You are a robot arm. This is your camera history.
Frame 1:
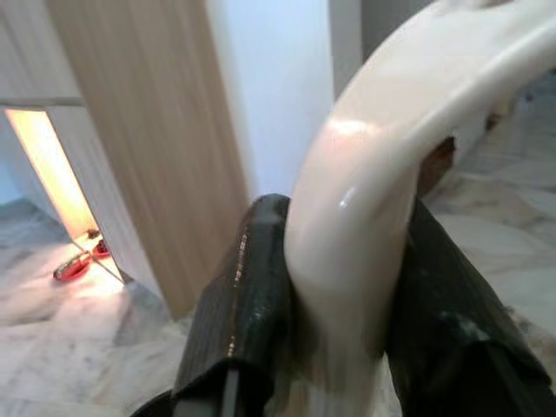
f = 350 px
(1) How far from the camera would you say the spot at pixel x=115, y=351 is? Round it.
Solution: approximately 1.14 metres
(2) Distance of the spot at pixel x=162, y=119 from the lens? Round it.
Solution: approximately 1.00 metres
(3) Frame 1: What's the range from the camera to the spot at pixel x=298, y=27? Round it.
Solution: approximately 0.87 metres
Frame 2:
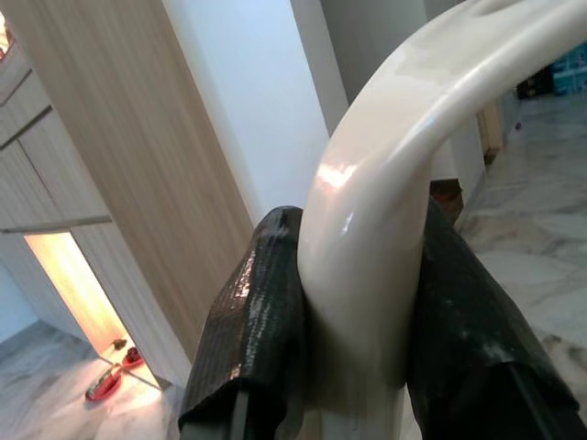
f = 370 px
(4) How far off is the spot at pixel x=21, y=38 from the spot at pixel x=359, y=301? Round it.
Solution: approximately 1.10 metres
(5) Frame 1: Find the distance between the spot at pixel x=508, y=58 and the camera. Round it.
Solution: approximately 0.07 metres
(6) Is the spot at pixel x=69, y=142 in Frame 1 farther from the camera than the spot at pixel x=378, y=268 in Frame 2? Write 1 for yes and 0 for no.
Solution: 1
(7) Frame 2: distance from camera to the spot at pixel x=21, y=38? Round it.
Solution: approximately 0.86 metres
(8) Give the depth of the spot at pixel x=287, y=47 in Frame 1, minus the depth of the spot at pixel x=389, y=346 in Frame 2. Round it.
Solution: 0.85 metres
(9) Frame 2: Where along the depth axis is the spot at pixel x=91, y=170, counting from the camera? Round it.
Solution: approximately 0.94 metres
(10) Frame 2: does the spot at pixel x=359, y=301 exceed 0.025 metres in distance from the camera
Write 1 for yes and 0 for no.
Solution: 1
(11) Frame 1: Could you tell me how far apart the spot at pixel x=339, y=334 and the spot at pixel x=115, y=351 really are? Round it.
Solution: approximately 1.30 metres
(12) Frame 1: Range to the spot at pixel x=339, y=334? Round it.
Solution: approximately 0.07 metres
